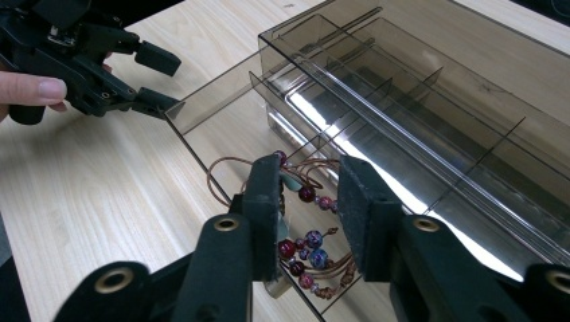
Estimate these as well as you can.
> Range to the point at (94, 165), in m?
0.277 m
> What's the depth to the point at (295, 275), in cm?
14.8 cm
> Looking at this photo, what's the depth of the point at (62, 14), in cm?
20.2 cm
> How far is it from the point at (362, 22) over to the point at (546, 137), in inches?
6.6 in
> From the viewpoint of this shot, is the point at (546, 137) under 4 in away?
Nope
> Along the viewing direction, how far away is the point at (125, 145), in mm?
287 mm
